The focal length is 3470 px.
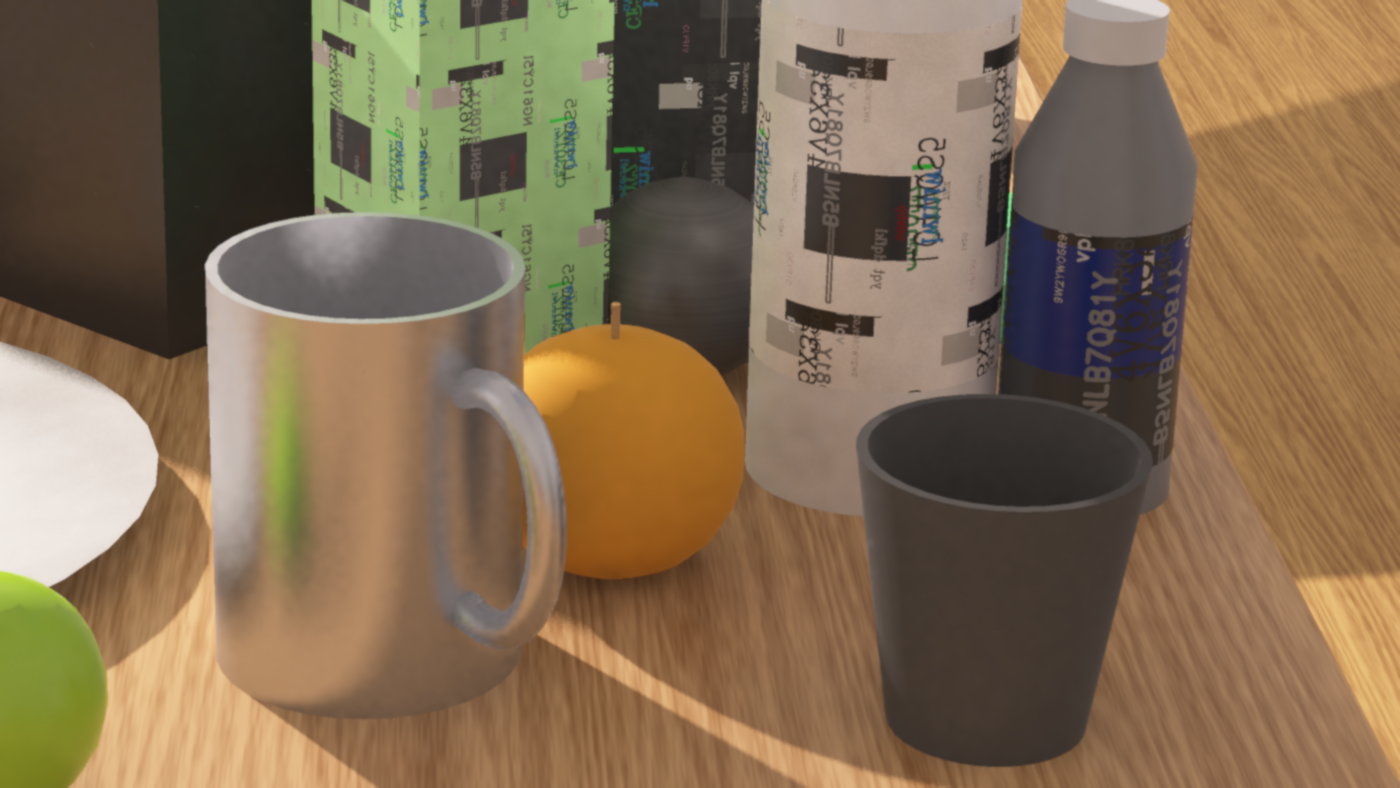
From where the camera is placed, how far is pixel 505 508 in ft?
2.999

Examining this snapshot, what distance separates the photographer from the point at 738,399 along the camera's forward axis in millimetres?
1120

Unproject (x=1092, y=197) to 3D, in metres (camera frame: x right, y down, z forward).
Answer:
(0.113, -0.057, 1.002)

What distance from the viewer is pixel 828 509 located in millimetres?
1040

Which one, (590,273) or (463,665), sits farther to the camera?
(590,273)

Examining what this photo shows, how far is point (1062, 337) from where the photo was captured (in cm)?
102.1

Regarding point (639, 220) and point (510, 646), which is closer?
point (510, 646)

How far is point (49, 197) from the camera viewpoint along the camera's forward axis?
1.153 meters

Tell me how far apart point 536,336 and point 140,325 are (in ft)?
0.475

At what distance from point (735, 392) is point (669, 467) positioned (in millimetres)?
171

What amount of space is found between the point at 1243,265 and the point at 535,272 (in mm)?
2427

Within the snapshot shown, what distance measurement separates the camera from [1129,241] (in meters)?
1.007

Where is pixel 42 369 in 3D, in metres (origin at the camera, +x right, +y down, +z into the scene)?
(-0.206, -0.008, 1.091)

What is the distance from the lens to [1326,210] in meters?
3.589

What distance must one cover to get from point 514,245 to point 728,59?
13.6 centimetres

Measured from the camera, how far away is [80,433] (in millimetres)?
1049

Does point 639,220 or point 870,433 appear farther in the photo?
point 639,220
